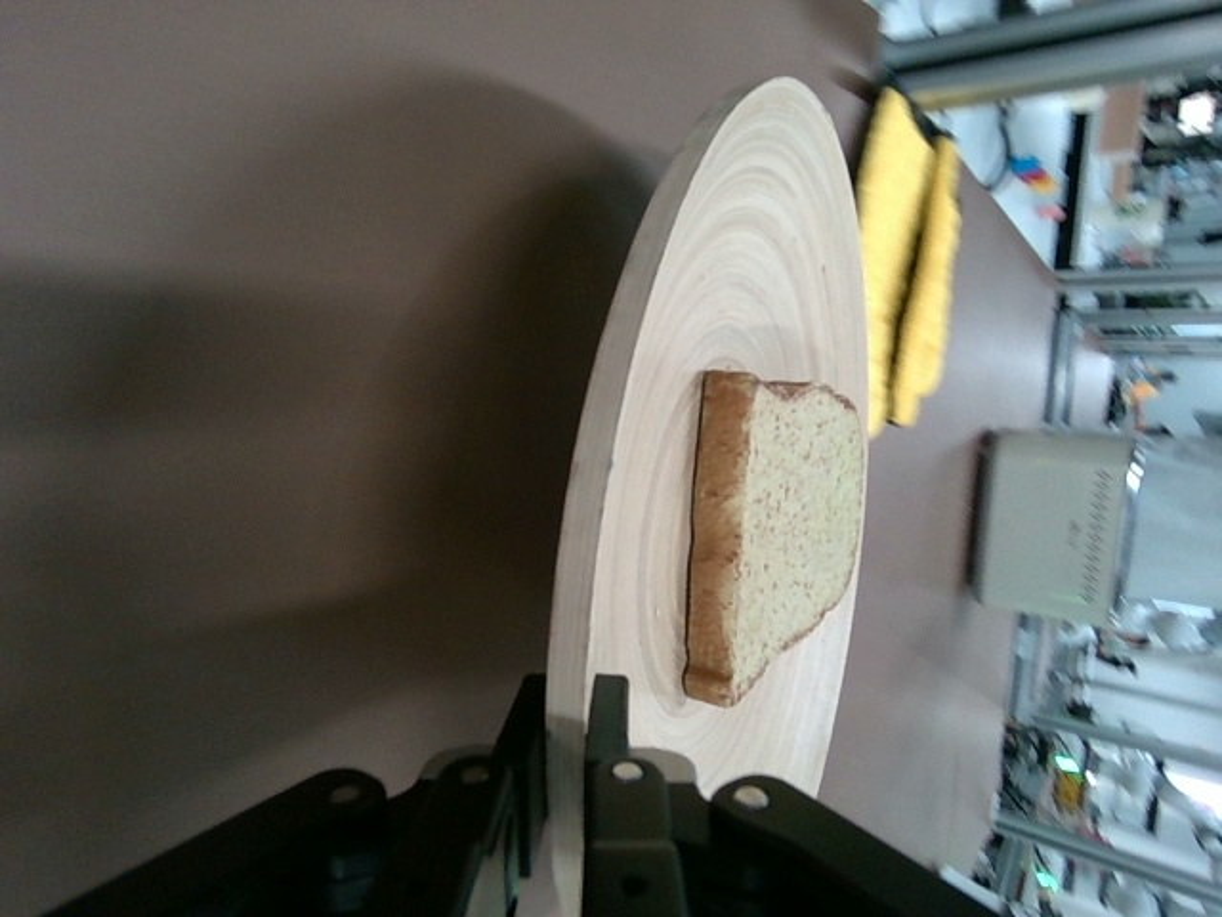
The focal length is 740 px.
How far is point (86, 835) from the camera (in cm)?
15.5
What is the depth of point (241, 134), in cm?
16.7
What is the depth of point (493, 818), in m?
0.104
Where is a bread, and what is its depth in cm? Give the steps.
Position in the image: (778, 491)
Endpoints: (765, 665), (786, 383)
Apparent size = √((786 - 765)² + (665 - 383)²) = 283 px
Actual size ≈ 10.5 cm
Distance from the camera = focal length × actual size / apparent size = 740 × 10.5 / 283 = 27.5 cm
